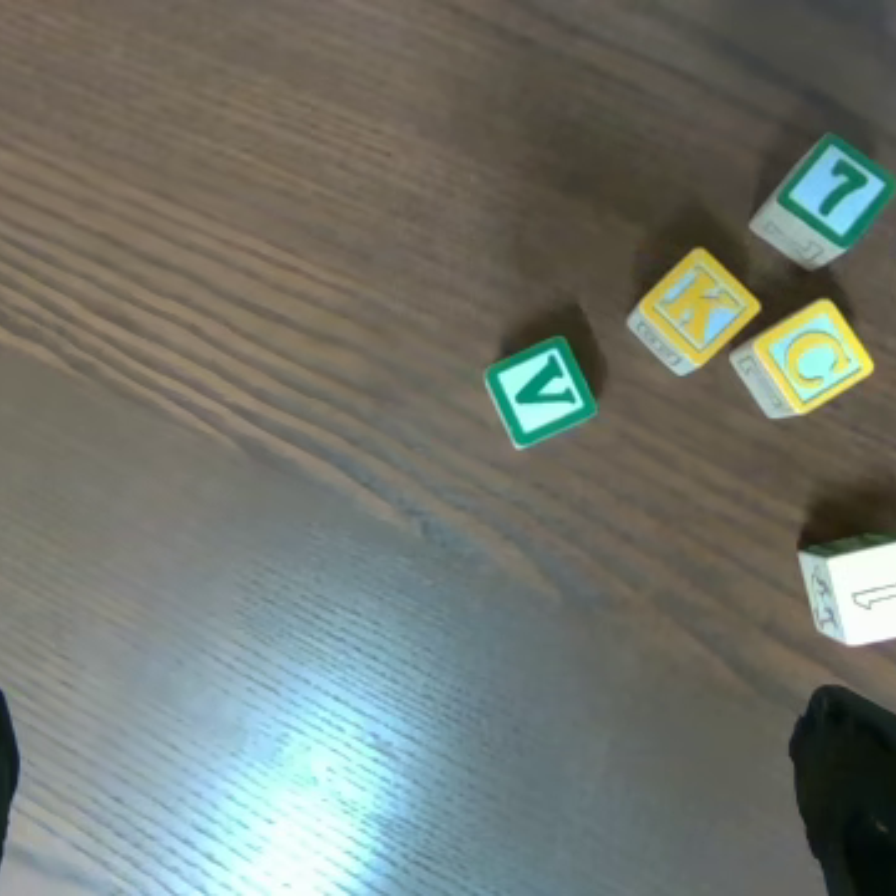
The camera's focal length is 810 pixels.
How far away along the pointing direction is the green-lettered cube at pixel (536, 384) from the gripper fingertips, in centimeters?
Approximately 19.1 cm.

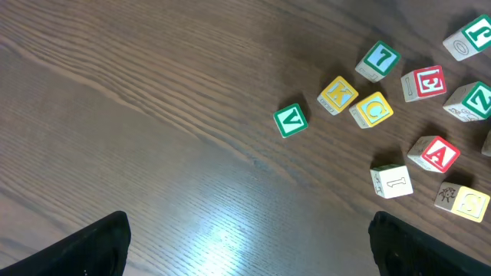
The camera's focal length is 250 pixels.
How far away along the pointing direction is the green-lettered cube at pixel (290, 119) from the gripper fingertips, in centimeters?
Approximately 19.0 cm.

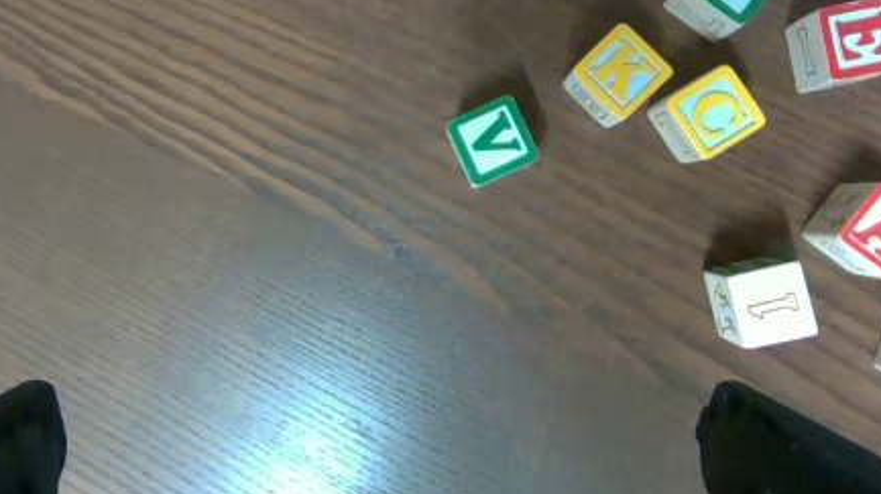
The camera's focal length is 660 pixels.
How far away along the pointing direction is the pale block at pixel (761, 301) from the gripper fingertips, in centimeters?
Approximately 14.7 cm.

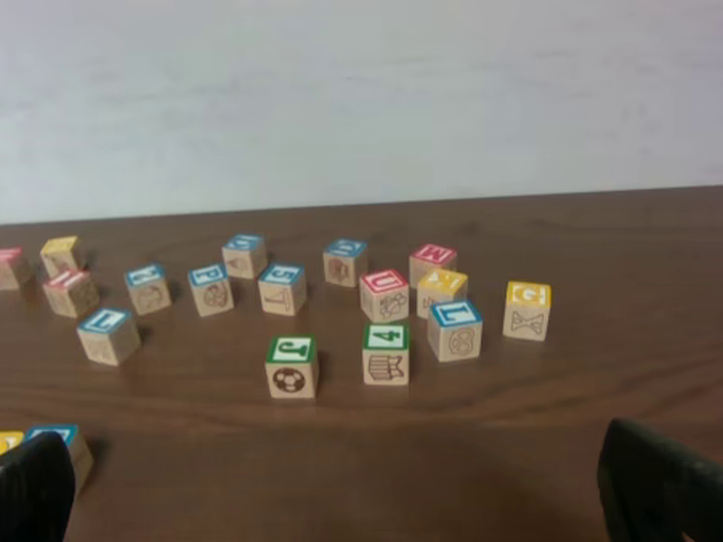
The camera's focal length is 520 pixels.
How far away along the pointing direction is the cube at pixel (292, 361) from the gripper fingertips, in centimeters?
Approximately 21.4 cm.

